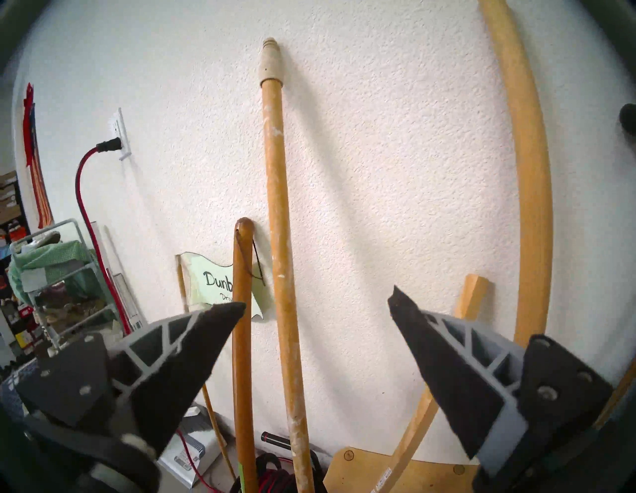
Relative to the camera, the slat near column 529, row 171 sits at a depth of 18.3 centimeters.
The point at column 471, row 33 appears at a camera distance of 20.4 centimeters.
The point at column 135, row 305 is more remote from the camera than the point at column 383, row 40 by 55.5 centimeters.
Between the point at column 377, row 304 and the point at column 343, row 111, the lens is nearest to the point at column 343, row 111.
